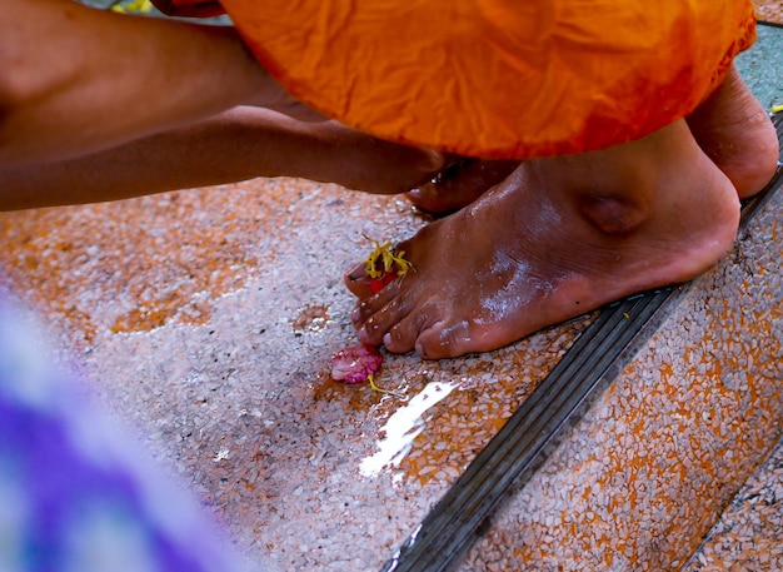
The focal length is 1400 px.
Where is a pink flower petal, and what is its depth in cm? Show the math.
Pixel: (355, 363)
Edge pixels: (332, 372), (380, 354)
Span in the image = √((380 − 332)² + (372 − 354)²) = 51 px
True span ≈ 3.2 cm
Depth = focal length × true span ÷ span in the image = 1400 × 3.2 ÷ 51 = 87.8 cm
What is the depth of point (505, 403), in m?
0.82
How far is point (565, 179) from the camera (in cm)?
80.8
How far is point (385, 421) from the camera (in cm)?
82.4
